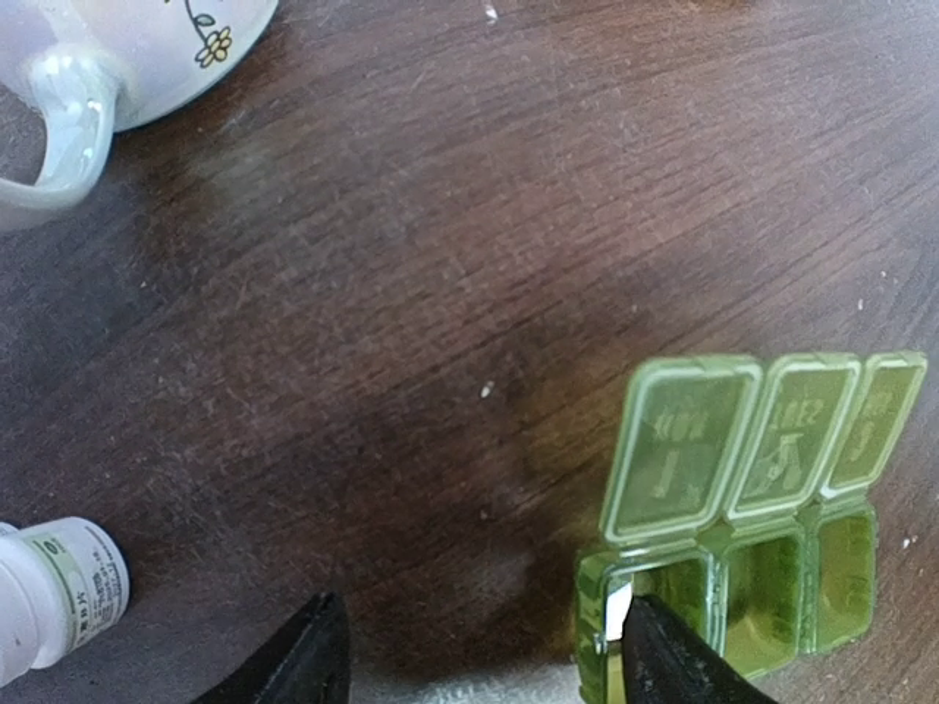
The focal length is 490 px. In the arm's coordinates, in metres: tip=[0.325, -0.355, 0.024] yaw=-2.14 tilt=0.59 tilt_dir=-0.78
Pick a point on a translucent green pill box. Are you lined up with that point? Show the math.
Translucent green pill box: pixel (738, 517)
Spot straight below the gripper: (479, 602)
Gap right in the picture: about 0.053 m
Gap up in the picture: about 0.021 m
Picture right, in the arm's axes = (cos(yaw), sin(yaw)) = (cos(-2.14), sin(-2.14)) = (-0.539, -0.842)
Picture up, in the arm's axes = (-sin(yaw), cos(yaw)) = (0.842, -0.539)
Move = gap right * picture right + gap up * picture up = 0.053 * (-0.539, -0.842) + 0.021 * (0.842, -0.539) = (-0.011, -0.056) m
Goal = tip + move = (0.325, -0.355) + (-0.011, -0.056) = (0.314, -0.411) m
Distance to move = sqrt((-0.011)^2 + (-0.056)^2) = 0.057 m
Lined up (within 0.02 m)? 0.057 >= 0.02, so no
